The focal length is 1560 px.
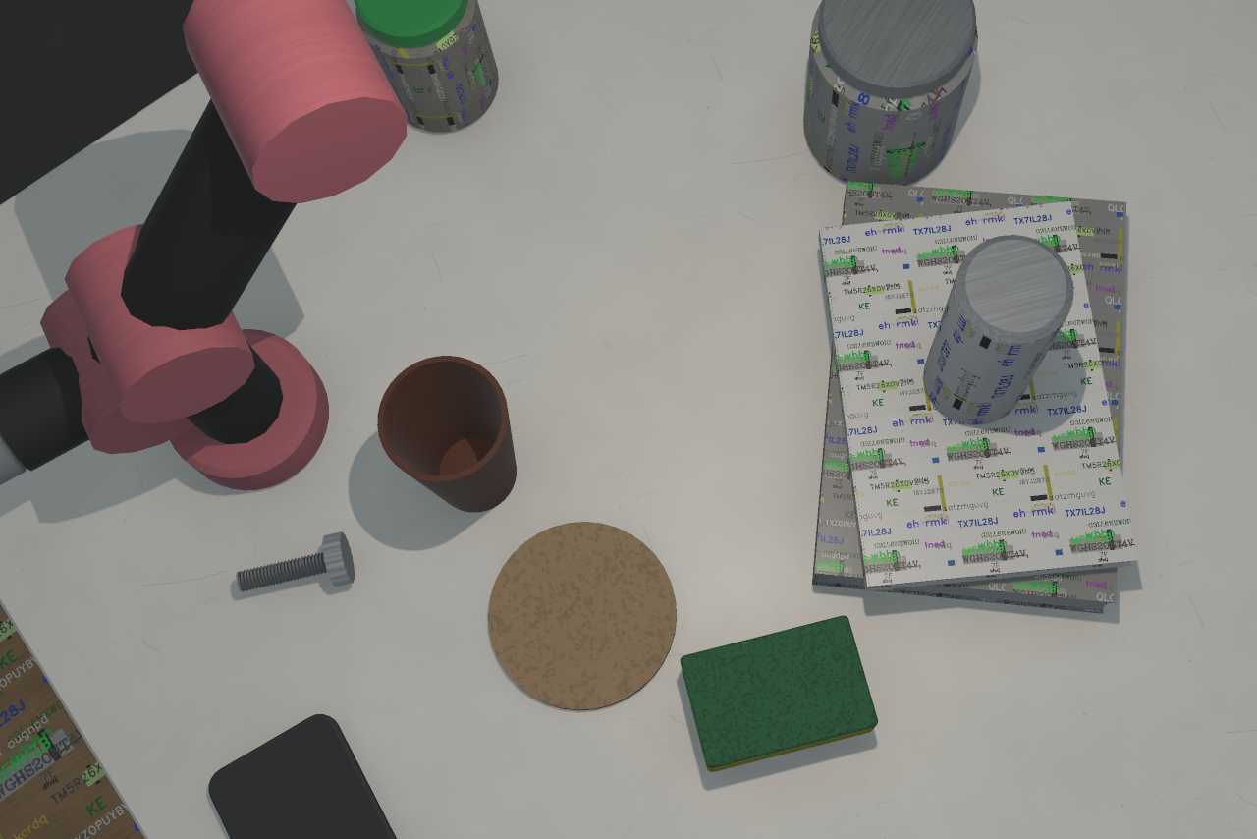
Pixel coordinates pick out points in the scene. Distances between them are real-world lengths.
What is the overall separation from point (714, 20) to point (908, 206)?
0.182 metres

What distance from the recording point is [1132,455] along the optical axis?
2.815ft

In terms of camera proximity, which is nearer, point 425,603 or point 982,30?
point 425,603

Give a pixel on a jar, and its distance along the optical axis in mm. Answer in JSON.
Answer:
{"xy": [887, 85], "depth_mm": 801}

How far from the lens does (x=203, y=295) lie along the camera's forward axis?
0.696 m

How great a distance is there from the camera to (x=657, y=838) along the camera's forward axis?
2.674 ft

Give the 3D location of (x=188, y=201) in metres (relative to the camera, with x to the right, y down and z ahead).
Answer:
(-0.187, -0.092, 0.660)

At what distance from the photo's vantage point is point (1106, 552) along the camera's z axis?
79.8cm

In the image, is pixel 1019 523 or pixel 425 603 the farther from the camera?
pixel 425 603

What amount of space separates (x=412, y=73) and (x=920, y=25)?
0.280 metres

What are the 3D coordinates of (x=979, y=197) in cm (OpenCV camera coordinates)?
(19.8, -12.5, 87.5)

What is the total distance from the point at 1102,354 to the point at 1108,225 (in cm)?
7.6

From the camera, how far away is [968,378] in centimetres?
75.7

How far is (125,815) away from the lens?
1.638 metres

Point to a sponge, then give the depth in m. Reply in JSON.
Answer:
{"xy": [778, 694], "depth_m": 0.802}

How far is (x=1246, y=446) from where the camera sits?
33.67 inches

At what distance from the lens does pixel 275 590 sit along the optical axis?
86.8 cm

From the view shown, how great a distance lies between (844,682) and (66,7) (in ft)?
2.798

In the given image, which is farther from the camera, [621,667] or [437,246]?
[437,246]
